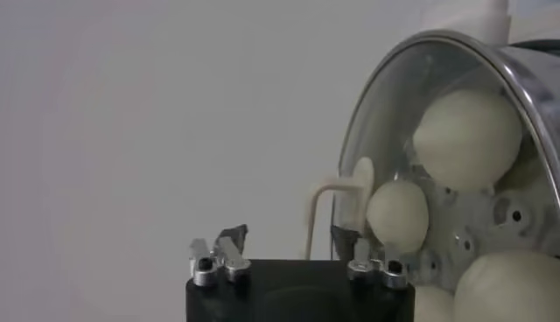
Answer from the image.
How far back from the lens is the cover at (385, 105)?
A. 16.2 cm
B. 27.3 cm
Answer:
B
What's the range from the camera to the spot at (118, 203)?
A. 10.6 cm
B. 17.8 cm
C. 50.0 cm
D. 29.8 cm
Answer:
C
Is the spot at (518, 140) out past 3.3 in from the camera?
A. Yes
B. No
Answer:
A
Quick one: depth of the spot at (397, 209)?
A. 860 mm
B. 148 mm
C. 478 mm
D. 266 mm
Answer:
D
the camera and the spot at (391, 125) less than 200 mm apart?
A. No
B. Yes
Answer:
A
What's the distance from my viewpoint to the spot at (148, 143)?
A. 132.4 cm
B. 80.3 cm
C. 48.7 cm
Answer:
C
